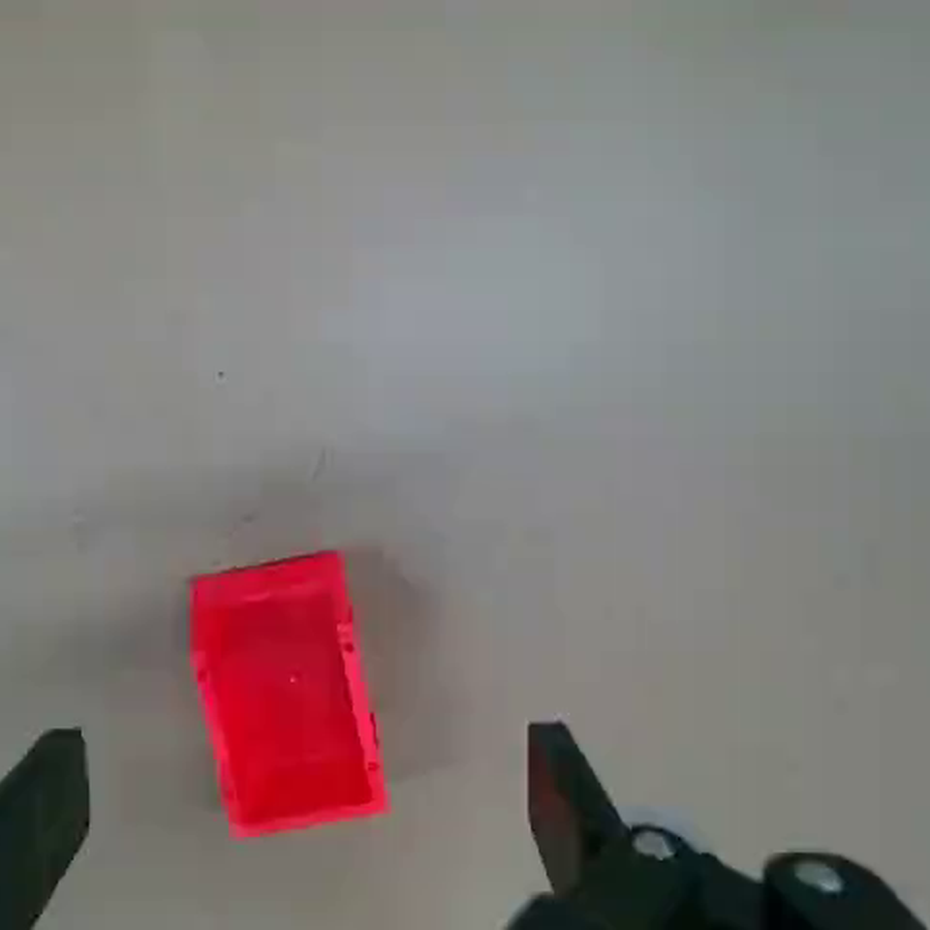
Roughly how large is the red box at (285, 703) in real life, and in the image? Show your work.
Actual span ~ 19.3 cm
Opposite edges: (258, 567), (310, 825)
Span in pixels = sqrt((310 - 258)**2 + (825 - 567)**2) = 263 px
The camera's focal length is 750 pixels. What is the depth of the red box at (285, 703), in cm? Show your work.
Depth = focal length * actual span / span in pixels = 750 * 19.3 / 263 = 55.0 cm
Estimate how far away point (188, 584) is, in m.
0.579
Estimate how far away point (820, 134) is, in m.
0.530
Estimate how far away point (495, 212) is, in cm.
54.0
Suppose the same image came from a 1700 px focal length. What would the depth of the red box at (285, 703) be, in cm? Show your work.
Depth = focal length * actual span / span in pixels = 1700 * 19.3 / 263 = 124.8 cm
